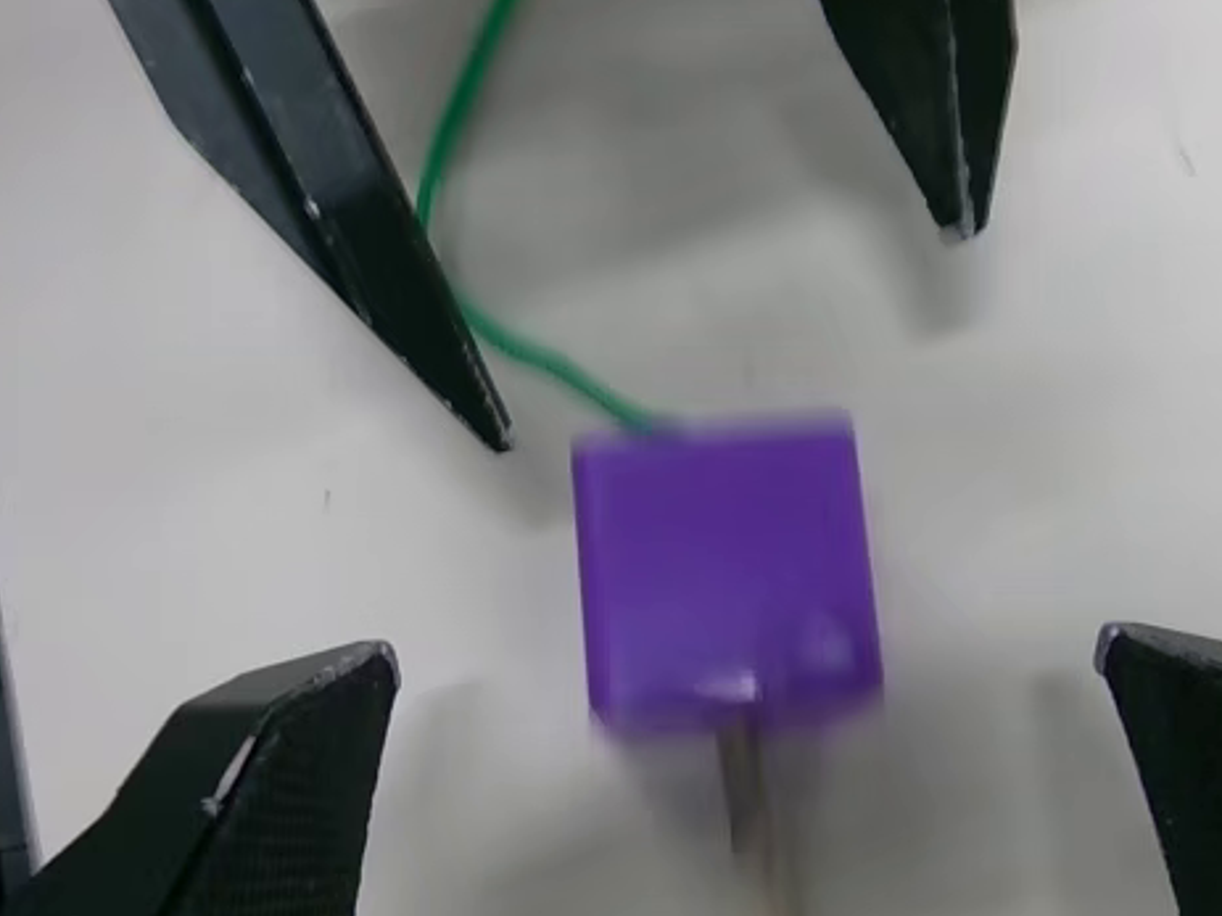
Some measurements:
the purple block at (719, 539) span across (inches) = 1.1
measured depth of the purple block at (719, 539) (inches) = 3.8
